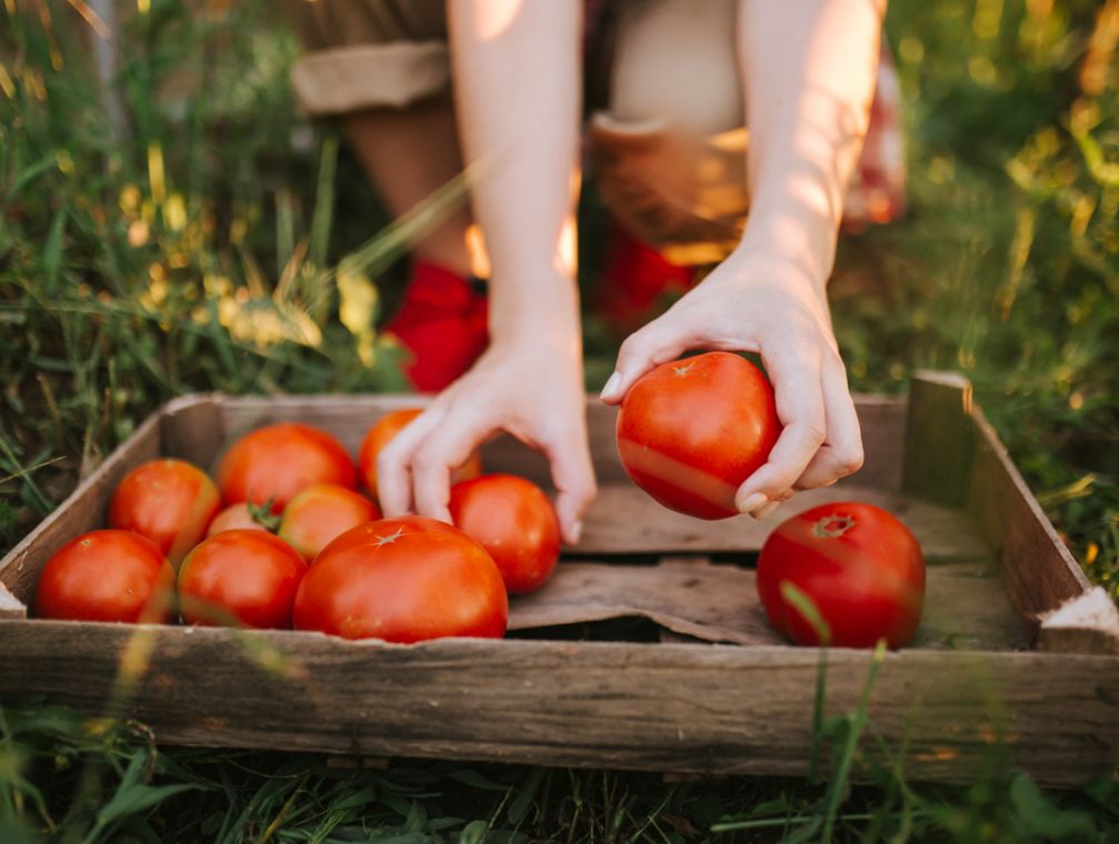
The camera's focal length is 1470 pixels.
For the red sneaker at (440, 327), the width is 8.6cm.
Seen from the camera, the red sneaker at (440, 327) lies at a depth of 100.5cm.
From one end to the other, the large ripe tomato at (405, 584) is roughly 9.2cm.
